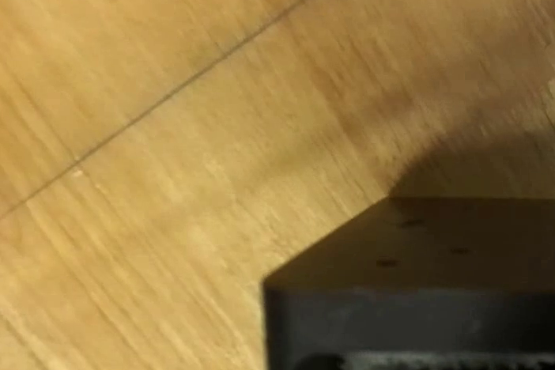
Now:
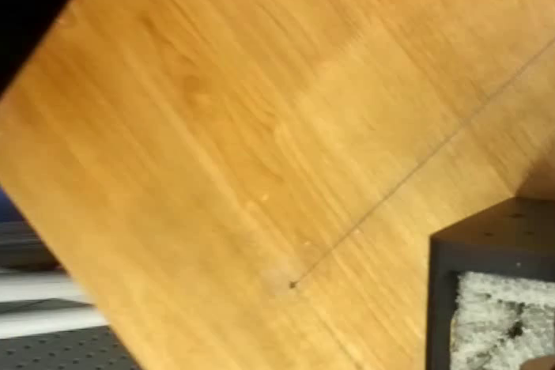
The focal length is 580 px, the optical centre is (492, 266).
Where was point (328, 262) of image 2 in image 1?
[19, 222]
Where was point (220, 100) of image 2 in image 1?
out of view
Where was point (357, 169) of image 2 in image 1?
[82, 66]
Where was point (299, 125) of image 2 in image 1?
out of view
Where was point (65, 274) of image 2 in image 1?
out of view
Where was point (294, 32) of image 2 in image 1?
out of view
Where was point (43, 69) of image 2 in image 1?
out of view
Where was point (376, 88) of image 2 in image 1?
out of view
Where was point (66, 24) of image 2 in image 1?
out of view
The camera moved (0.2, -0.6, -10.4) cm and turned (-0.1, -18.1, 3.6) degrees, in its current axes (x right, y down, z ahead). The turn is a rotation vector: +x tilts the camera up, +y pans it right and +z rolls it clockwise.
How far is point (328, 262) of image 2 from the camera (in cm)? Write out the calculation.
Match in image 1: (19, 222)
Lens distortion: small
Without the rotation = (19, 222) rotated by (0.1, 18.1, -3.6) degrees = (267, 248)
Parallax in x = 267 - 328 = -61 px
Pixels from centre = 267 - 492 = -225 px
Depth = (focal length × move right - pixels from centre × move ahead) / parallax = (580 × 0.2 - (-225) × (-10.4)) / (-61) = (116 - 2340) / (-61) = -2224 / (-61) = 36.5 cm
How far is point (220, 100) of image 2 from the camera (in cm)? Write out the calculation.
Match in image 1: out of view, so can't triangulate
Estimated depth ≈ 35.4 cm
